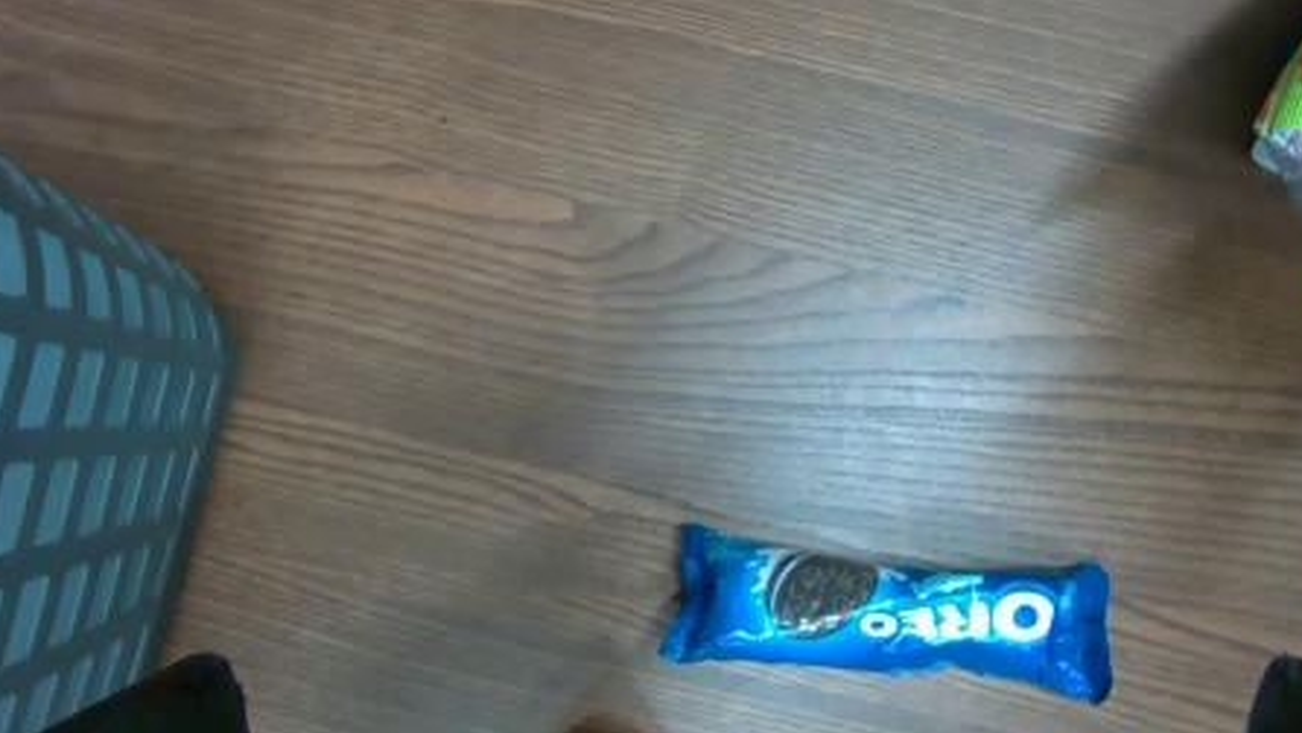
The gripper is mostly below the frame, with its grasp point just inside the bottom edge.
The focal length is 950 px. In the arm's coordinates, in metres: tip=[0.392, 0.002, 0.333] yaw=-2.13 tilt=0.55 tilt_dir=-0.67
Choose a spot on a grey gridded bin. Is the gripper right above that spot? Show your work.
Grey gridded bin: pixel (10, 346)
Spot straight below the gripper: (674, 514)
Error right in the picture ≈ -0.172 m
Error up in the picture ≈ 0.051 m
Picture right, in the arm's axes = (cos(yaw), sin(yaw)) = (cos(-2.13), sin(-2.13)) = (-0.531, -0.848)
Picture up, in the arm's axes = (-sin(yaw), cos(yaw)) = (0.848, -0.531)
Move = error right × picture right + error up × picture up = -0.172 × (-0.531, -0.848) + 0.051 × (0.848, -0.531) = (0.135, 0.119) m
Goal = tip + move = (0.392, 0.002) + (0.135, 0.119) = (0.527, 0.121) m
Distance to move = √(0.135² + 0.119²) = 0.180 m
Lined up (within 0.02 m)? 0.180 ≥ 0.02, so no
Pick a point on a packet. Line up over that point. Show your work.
Packet: pixel (780, 605)
Spot straight below the gripper: (674, 514)
Error right in the picture ≈ 0.044 m
Error up in the picture ≈ -0.035 m
Picture right, in the arm's axes = (cos(yaw), sin(yaw)) = (cos(-2.13), sin(-2.13)) = (-0.531, -0.848)
Picture up, in the arm's axes = (-sin(yaw), cos(yaw)) = (0.848, -0.531)
Move = error right × picture right + error up × picture up = 0.044 × (-0.531, -0.848) + (-0.035) × (0.848, -0.531) = (-0.053, -0.019) m
Goal = tip + move = (0.392, 0.002) + (-0.053, -0.019) = (0.339, -0.017) m
Distance to move = √((-0.053)² + (-0.019)²) = 0.056 m
Already lined up (within 0.02 m)? 0.056 ≥ 0.02, so no
